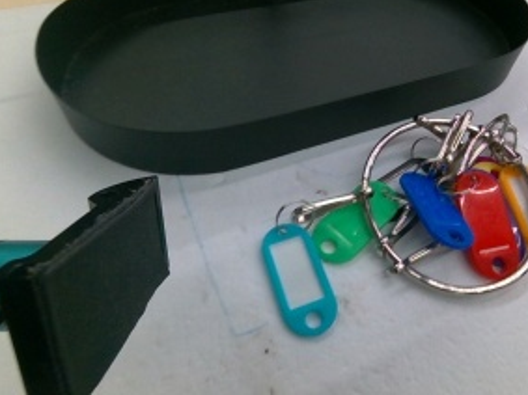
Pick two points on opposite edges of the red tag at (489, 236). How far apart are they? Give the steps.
Physical size ~ 4.9 cm
Edges: (476, 170), (498, 278)
Size in the image = sqrt((498 - 476)**2 + (278 - 170)**2) = 110 px
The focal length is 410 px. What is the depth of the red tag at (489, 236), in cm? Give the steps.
Depth = focal length * physical size / size in the image = 410 * 4.9 / 110 = 18.3 cm
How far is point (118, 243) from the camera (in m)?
0.072
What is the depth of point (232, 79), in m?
0.242
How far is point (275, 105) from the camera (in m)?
0.232
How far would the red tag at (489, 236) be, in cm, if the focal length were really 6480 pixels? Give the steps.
Depth = focal length * physical size / size in the image = 6480 * 4.9 / 110 = 288.7 cm
